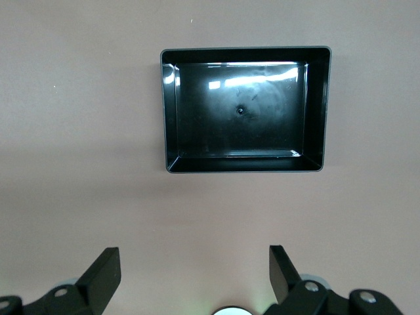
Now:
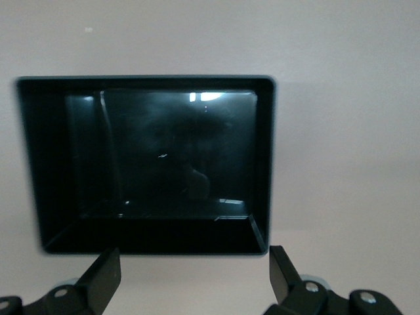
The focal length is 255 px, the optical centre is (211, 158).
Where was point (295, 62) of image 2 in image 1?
[336, 42]
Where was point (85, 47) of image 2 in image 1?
[190, 32]
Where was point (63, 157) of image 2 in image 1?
[172, 109]
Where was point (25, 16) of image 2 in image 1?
[150, 12]
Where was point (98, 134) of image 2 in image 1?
[195, 94]
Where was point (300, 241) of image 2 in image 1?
[337, 173]
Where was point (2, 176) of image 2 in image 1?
[123, 126]
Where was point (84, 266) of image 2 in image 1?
[178, 194]
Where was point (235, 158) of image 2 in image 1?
[292, 111]
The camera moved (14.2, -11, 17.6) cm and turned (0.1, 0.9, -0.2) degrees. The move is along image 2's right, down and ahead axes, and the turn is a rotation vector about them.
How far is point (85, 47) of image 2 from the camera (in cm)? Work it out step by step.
Same point in image 1: (190, 32)
Lens distortion: small
Without the rotation = (190, 32) rotated by (-0.1, -0.9, 0.2) degrees = (186, 32)
Shift in x = 186 - 85 = 101 px
Pixels from centre = 186 - 211 = -25 px
Depth = (focal length × move right - pixels from centre × move ahead) / shift = (255 × 14.2 - (-25) × 17.6) / 101 = (3621 - (-440)) / 101 = 4061 / 101 = 40.2 cm
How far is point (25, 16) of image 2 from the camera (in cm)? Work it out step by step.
Same point in image 1: (150, 12)
Lens distortion: small
Without the rotation = (150, 12) rotated by (-0.1, -0.9, 0.2) degrees = (146, 12)
Shift in x = 146 - 25 = 121 px
Pixels from centre = 146 - 211 = -65 px
Depth = (focal length × move right - pixels from centre × move ahead) / shift = (255 × 14.2 - (-65) × 17.6) / 121 = (3621 - (-1144)) / 121 = 4765 / 121 = 39.4 cm
